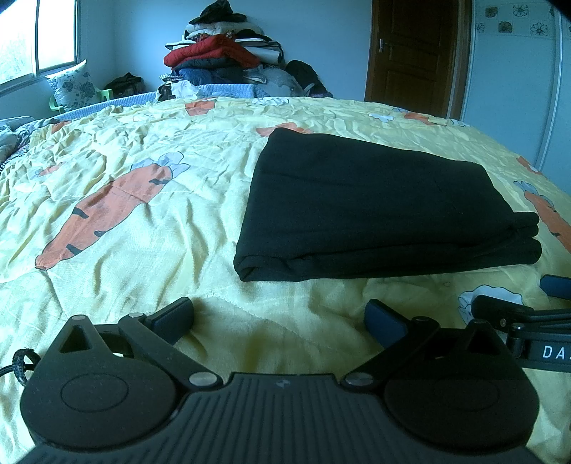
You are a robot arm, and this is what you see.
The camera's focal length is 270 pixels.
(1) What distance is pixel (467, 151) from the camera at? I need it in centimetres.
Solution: 41.1 cm.
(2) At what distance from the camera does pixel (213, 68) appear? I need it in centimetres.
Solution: 158.4 cm or so.
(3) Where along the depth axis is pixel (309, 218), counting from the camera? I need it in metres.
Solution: Its depth is about 0.202 m.
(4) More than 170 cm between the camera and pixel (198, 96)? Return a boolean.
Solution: False
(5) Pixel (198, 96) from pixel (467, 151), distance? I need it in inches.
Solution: They're about 37.2 in apart.
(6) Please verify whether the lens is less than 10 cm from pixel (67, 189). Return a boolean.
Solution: False
